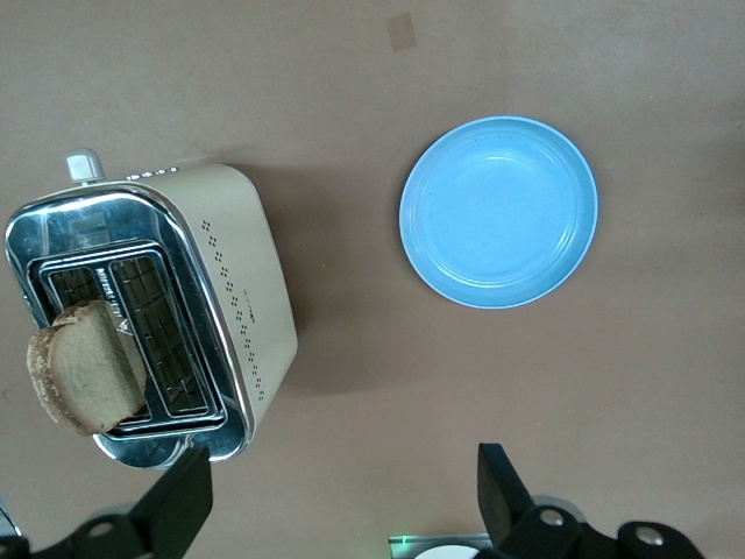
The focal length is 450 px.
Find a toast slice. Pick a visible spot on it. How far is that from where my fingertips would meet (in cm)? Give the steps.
Where the fingertips would meet: pixel (348, 454), depth ≈ 16.4 cm
Toast slice: pixel (86, 383), depth ≈ 34.5 cm
Ahead = object depth - fingertip depth = 34.5 - 16.4 = 18.1 cm
Right of the fingertips ≈ -21.3 cm
Down from the fingertips ≈ 1.4 cm
Straight-line distance = sqrt(ahead^2 + right^2 + down^2) = sqrt(18.1^2 + (-21.3)^2 + 1.4^2) = 28.0 cm
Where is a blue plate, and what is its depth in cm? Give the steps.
Pixel: (497, 220)
Edges: (401, 212), (596, 212)
Size in pixels = 596 - 401 = 195 px
Physical size ≈ 19.8 cm
Depth = focal length * physical size / size in pixels = 450 * 19.8 / 195 = 45.7 cm
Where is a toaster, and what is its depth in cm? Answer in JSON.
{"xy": [171, 245], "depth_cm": 32.8}
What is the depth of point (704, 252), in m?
0.478
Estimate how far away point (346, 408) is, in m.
0.581
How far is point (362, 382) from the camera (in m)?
0.566
